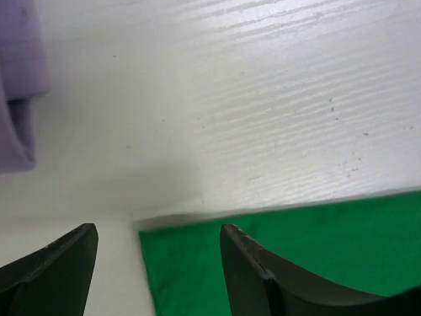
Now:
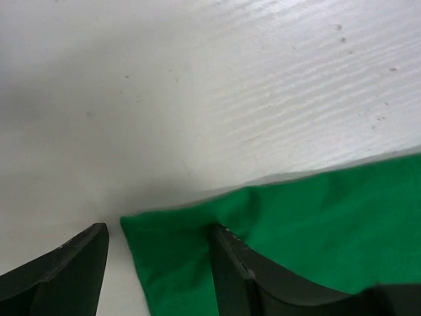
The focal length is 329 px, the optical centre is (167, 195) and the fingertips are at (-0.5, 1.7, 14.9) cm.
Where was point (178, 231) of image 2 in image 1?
[187, 245]
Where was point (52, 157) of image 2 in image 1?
[89, 180]
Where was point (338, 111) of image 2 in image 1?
[324, 161]
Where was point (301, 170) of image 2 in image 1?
[292, 203]
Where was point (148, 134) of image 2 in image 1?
[173, 168]
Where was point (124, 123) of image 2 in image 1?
[155, 157]
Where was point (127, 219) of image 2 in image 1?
[143, 233]
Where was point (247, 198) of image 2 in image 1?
[248, 223]
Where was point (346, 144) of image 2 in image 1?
[328, 187]
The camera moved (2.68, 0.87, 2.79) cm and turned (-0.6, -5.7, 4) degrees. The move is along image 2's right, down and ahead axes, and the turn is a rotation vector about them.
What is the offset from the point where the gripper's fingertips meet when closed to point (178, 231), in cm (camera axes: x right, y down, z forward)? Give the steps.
In image 1: (187, 245)
Lens distortion: small
Without the rotation = (187, 245) rotated by (0.6, 5.7, -4) degrees = (223, 239)
Disparity in x = 223 − 178 = 45 px
Pixels from centre = 223 − 167 = 56 px
Depth = (focal length × move right − pixels from centre × move ahead) / disparity = (329 × 2.68 − 56 × 2.79) / 45 = (881.72 − 156.24) / 45 = 725.48 / 45 = 16.1 cm
Right of the camera = (x − centre x) × depth / focal length = (178 − 167) × 16.1 / 329 = 0.5 cm
Down from the camera = (y − centre y) × depth / focal length = (231 − 195) × 16.1 / 329 = 1.8 cm
Offset = (right, down, depth) − fingertips = (0.5, 1.8, 16.1) − (-0.5, 1.7, 14.9) = (1.0, 0.1, 1.2) cm
Would the fingertips close on that exact spot? maybe
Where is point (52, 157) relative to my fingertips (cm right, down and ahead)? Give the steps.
In image 1: (89, 180)
Lens distortion: small
Without the rotation = (89, 180) rotated by (0.6, 5.7, -4) degrees = (122, 181)
Disparity in x = 122 − 52 = 70 px
Pixels from centre = 122 − 167 = -45 px
Depth = (focal length × move right − pixels from centre × move ahead) / disparity = (329 × 2.68 − (-45) × 2.79) / 70 = (881.72 − (-125.55)) / 70 = 1007.27 / 70 = 14.4 cm
Right of the camera = (x − centre x) × depth / focal length = (52 − 167) × 14.4 / 329 = -5.0 cm
Down from the camera = (y − centre y) × depth / focal length = (157 − 195) × 14.4 / 329 = -1.7 cm
Offset = (right, down, depth) − fingertips = (-5.0, -1.7, 14.4) − (-0.5, 1.7, 14.9) = (-4.5, -3.4, -0.5) cm
Would the fingertips close on that exact spot? no
